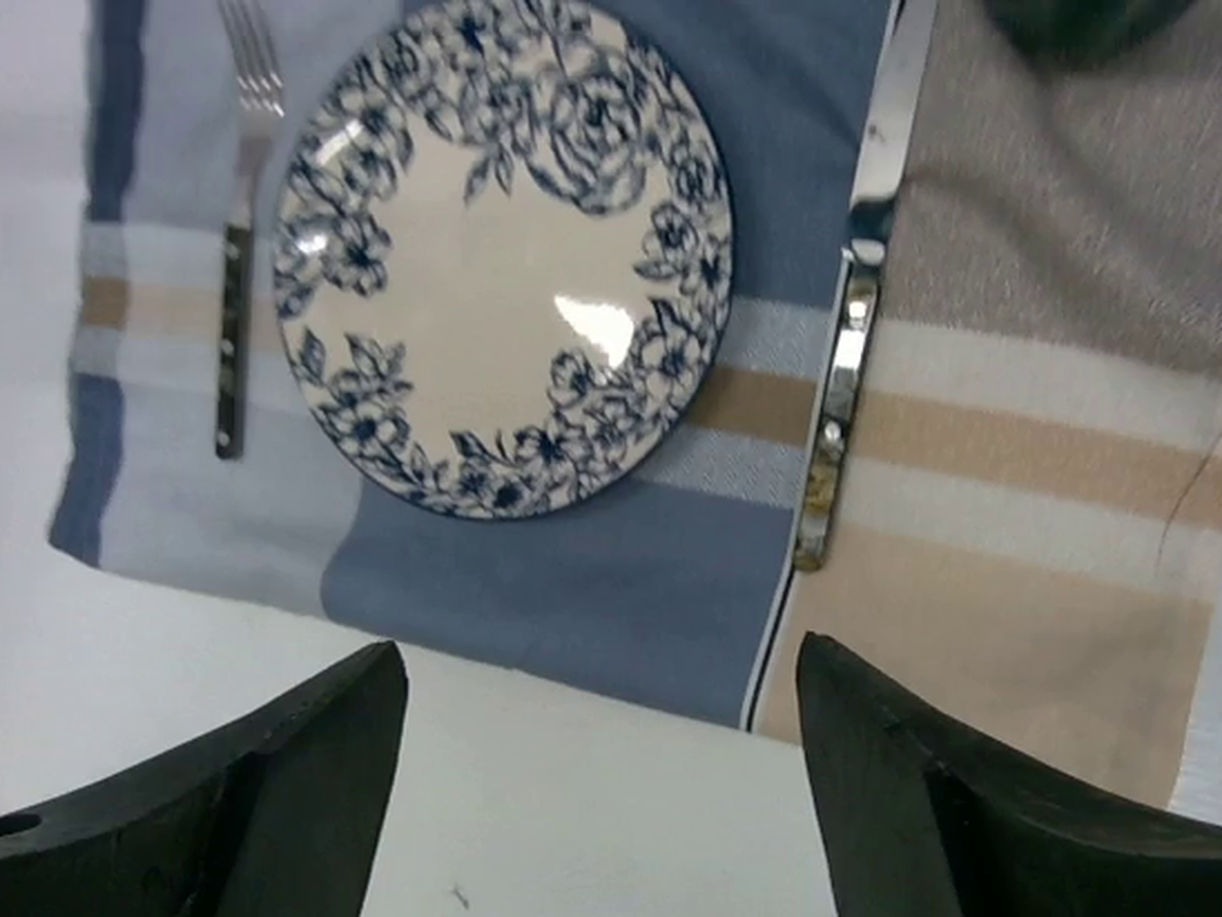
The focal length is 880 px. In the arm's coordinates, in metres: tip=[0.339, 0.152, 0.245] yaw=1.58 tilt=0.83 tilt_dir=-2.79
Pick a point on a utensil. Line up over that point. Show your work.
Utensil: pixel (832, 447)
Spot straight below the gripper: (809, 535)
Offset right in the picture ≈ 0.009 m
Offset up in the picture ≈ 0.035 m
Picture right, in the arm's axes = (cos(yaw), sin(yaw)) = (cos(1.58), sin(1.58)) = (-0.009, 1.000)
Picture up, in the arm's axes = (-sin(yaw), cos(yaw)) = (-1.000, -0.009)
Move = offset right × picture right + offset up × picture up = 0.009 × (-0.009, 1.000) + 0.035 × (-1.000, -0.009) = (-0.035, 0.009) m
Goal = tip + move = (0.339, 0.152) + (-0.035, 0.009) = (0.304, 0.161) m
Distance to move = √((-0.035)² + 0.009²) = 0.036 m
Lined up before the move (within 0.02 m)? 0.036 ≥ 0.02, so no
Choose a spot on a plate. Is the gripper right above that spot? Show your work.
Plate: pixel (505, 224)
Spot straight below the gripper: (809, 535)
Offset right in the picture ≈ -0.130 m
Offset up in the picture ≈ 0.132 m
Picture right, in the arm's axes = (cos(yaw), sin(yaw)) = (cos(1.58), sin(1.58)) = (-0.009, 1.000)
Picture up, in the arm's axes = (-sin(yaw), cos(yaw)) = (-1.000, -0.009)
Move = offset right × picture right + offset up × picture up = -0.130 × (-0.009, 1.000) + 0.132 × (-1.000, -0.009) = (-0.131, -0.131) m
Goal = tip + move = (0.339, 0.152) + (-0.131, -0.131) = (0.208, 0.021) m
Distance to move = √((-0.131)² + (-0.131)²) = 0.185 m
Lined up (within 0.02 m)? 0.185 ≥ 0.02, so no
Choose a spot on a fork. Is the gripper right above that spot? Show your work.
Fork: pixel (257, 68)
Spot straight below the gripper: (809, 535)
Offset right in the picture ≈ -0.256 m
Offset up in the picture ≈ 0.216 m
Picture right, in the arm's axes = (cos(yaw), sin(yaw)) = (cos(1.58), sin(1.58)) = (-0.009, 1.000)
Picture up, in the arm's axes = (-sin(yaw), cos(yaw)) = (-1.000, -0.009)
Move = offset right × picture right + offset up × picture up = -0.256 × (-0.009, 1.000) + 0.216 × (-1.000, -0.009) = (-0.214, -0.258) m
Goal = tip + move = (0.339, 0.152) + (-0.214, -0.258) = (0.125, -0.106) m
Distance to move = √((-0.214)² + (-0.258)²) = 0.335 m
Lined up (within 0.02 m)? 0.335 ≥ 0.02, so no
